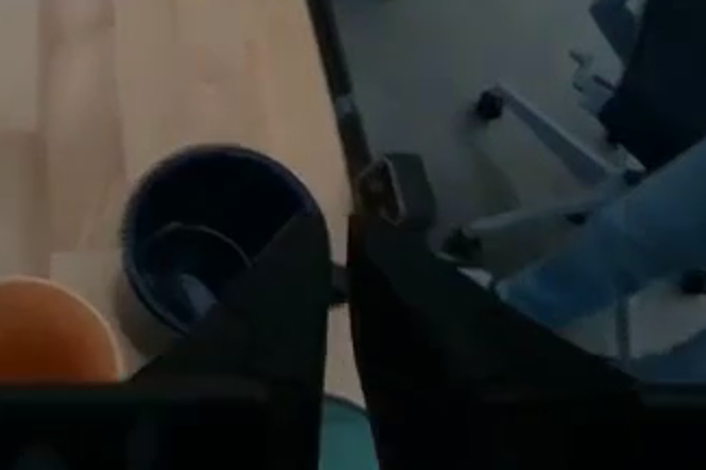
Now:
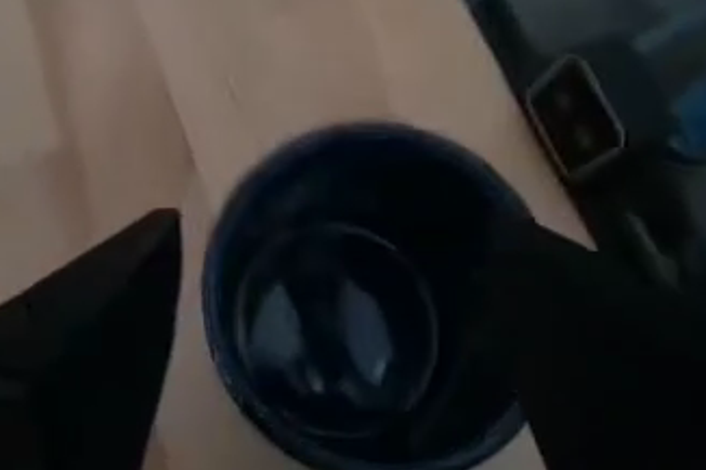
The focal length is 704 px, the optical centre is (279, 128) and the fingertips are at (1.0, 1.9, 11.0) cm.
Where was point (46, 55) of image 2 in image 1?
[42, 69]
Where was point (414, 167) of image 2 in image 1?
[264, 187]
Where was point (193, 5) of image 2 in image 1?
[152, 65]
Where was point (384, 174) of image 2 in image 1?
[246, 189]
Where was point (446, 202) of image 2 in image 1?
[280, 215]
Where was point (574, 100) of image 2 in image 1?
[381, 186]
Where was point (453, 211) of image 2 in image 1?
[284, 221]
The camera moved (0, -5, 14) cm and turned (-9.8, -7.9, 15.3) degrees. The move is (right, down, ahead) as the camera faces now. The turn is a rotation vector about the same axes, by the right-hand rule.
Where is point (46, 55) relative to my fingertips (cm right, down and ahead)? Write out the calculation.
In image 1: (42, 69)
Lens distortion: small
Without the rotation = (42, 69) rotated by (9.8, 7.9, -15.3) degrees = (118, 2)
Parallax in x = 118 - 46 = 72 px
Pixels from centre = 118 - 279 = -161 px
Depth = (focal length × move right - pixels from centre × move ahead) / parallax = (704 × 0 - (-161) × 14) / 72 = (0 - (-2254)) / 72 = 2254 / 72 = 31.3 cm
Right of the camera = (x - centre x) × depth / focal length = (46 - 279) × 31.3 / 704 = -10.4 cm
Down from the camera = (y - centre y) × depth / focal length = (55 - 128) × 31.3 / 704 = -3.2 cm
Offset = (right, down, depth) - fingertips = (-10.4, -3.2, 31.3) - (1.0, 1.9, 11.0) = (-11.4, -5.1, 20.3) cm
Between the fingers? no
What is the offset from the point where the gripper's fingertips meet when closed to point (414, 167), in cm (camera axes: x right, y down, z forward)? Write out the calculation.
In image 1: (264, 187)
Lens distortion: small
Without the rotation = (264, 187) rotated by (9.8, 7.9, -15.3) degrees = (361, 56)
Parallax in y = 56 - 167 = -111 px
Pixels from centre = 56 - 128 = -72 px
Depth = (focal length × move down - pixels from centre × move ahead) / parallax = (704 × (-5) - (-72) × 14) / (-111) = (-3520 - (-1008)) / (-111) = -2512 / (-111) = 22.6 cm
Right of the camera = (x - centre x) × depth / focal length = (414 - 279) × 22.6 / 704 = 4.3 cm
Down from the camera = (y - centre y) × depth / focal length = (167 - 128) × 22.6 / 704 = 1.3 cm
Offset = (right, down, depth) - fingertips = (4.3, 1.3, 22.6) - (1.0, 1.9, 11.0) = (3.3, -0.6, 11.6) cm
Between the fingers? no
